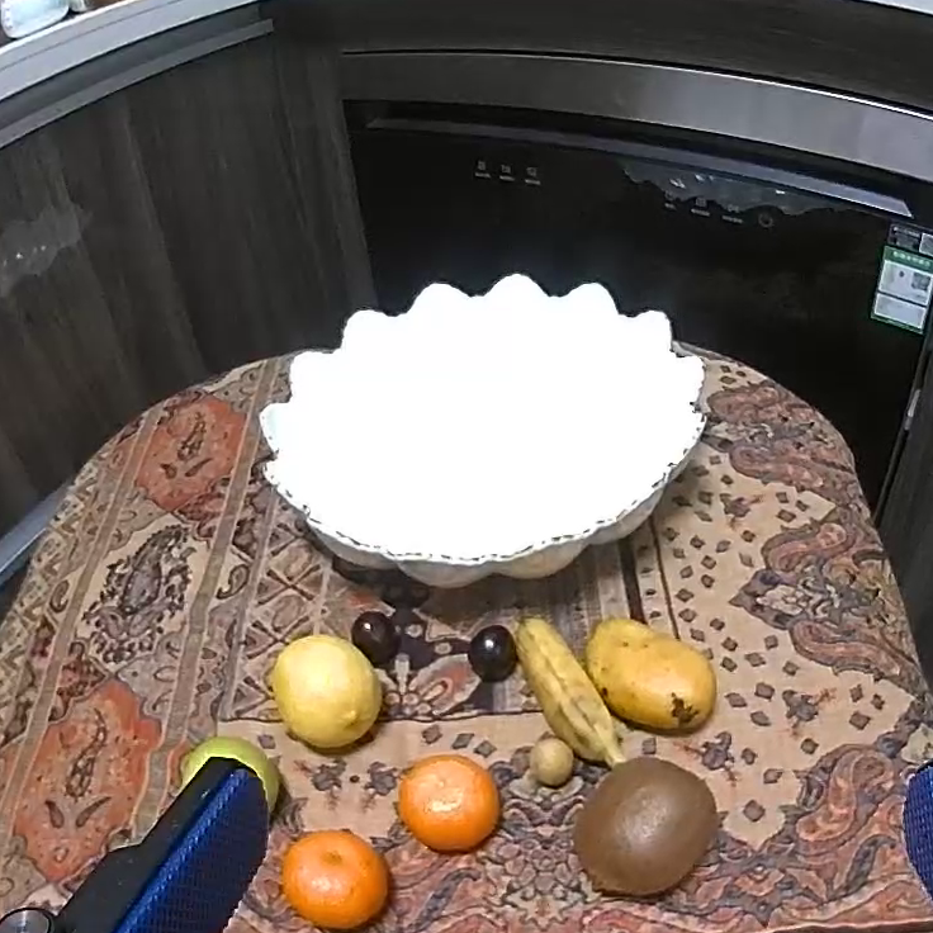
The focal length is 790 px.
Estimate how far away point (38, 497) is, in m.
0.600
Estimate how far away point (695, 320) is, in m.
0.683
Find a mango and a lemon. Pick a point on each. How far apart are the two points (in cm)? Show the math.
Mango: pixel (652, 672), depth ≈ 38.0 cm
Lemon: pixel (326, 692), depth ≈ 36.2 cm
Difference in the image plane ≈ 15.9 cm
Depth difference = 38.0 − 36.2 = 1.8 cm
Distance = √(difference in the image plane² + depth difference²) = √(15.9² + 1.8²) = 16.0 cm
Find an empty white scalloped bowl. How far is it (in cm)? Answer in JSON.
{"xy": [648, 497], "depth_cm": 41.9}
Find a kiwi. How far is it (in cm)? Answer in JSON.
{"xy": [644, 827], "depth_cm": 31.3}
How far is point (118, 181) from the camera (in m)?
0.553
